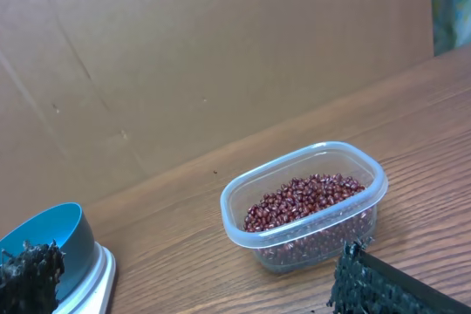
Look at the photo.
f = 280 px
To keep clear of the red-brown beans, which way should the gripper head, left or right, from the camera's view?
left

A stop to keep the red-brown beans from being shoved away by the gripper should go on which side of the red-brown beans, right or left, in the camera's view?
right

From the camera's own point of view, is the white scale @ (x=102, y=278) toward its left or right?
left

